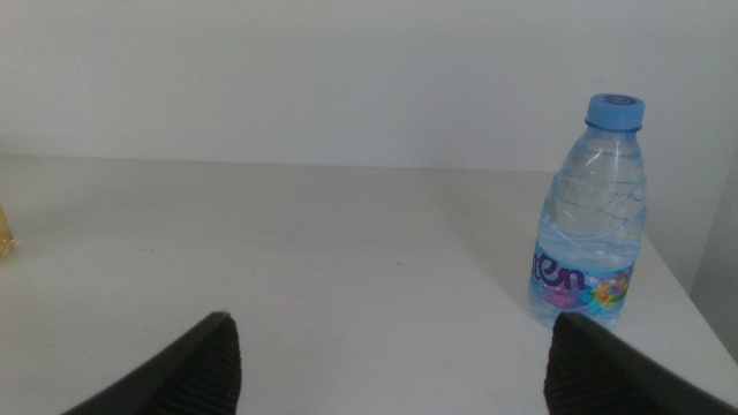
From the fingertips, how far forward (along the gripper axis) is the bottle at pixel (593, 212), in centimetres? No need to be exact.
about 21 centimetres
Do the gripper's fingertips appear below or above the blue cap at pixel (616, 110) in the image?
below
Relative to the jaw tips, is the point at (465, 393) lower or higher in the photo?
lower
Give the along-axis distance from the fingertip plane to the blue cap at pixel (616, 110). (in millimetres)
about 205 millimetres
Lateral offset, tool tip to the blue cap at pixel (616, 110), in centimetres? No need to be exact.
14 centimetres right
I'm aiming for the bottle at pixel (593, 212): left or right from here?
right
